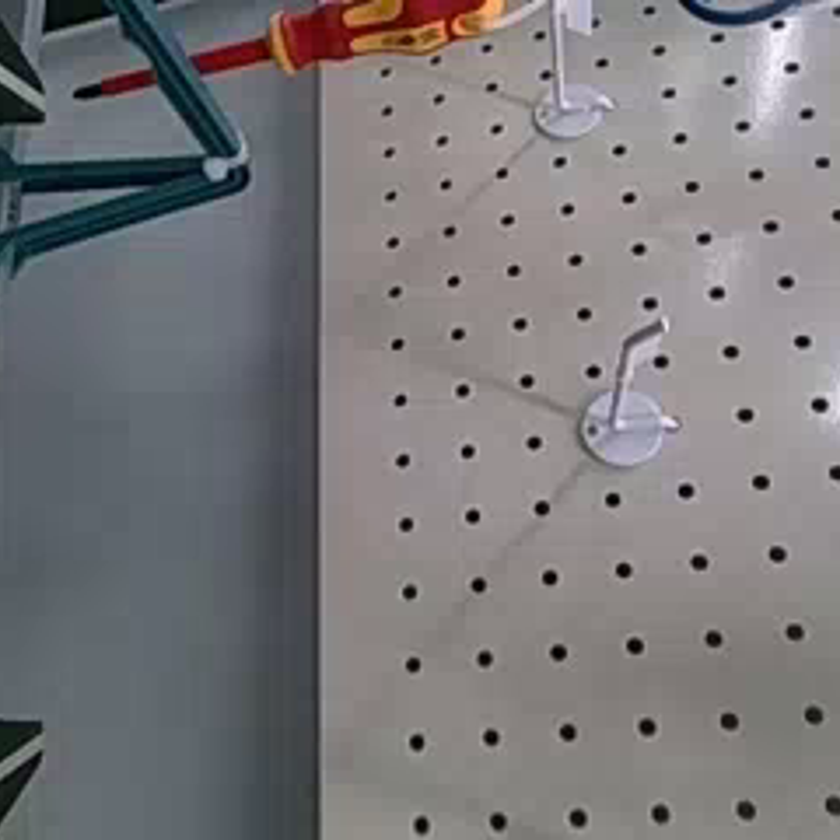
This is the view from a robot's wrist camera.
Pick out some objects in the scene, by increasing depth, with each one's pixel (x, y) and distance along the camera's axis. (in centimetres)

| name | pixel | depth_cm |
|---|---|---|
| white metal hook | [624, 425] | 31.6 |
| white metal hook | [565, 110] | 38.1 |

